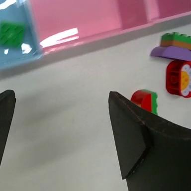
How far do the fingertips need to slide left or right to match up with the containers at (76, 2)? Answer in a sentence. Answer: The TCP must translate sideways to align with the containers at (76, 2), by 2 cm to the right.
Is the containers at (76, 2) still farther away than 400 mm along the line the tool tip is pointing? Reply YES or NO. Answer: NO
